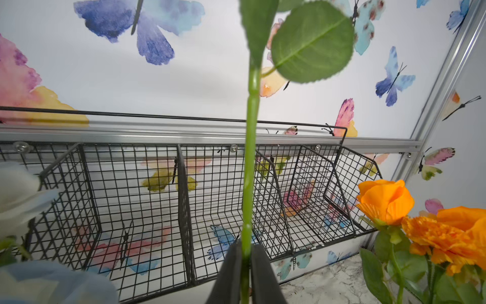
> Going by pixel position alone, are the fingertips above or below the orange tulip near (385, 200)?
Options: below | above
below
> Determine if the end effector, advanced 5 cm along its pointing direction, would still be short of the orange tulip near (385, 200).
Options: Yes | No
Yes
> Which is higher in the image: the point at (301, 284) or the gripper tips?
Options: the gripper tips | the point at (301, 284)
the gripper tips
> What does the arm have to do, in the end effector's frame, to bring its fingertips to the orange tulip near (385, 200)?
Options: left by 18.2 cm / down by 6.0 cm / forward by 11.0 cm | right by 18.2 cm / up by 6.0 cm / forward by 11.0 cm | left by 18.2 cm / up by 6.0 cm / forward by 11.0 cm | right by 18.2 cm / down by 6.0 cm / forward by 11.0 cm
right by 18.2 cm / down by 6.0 cm / forward by 11.0 cm
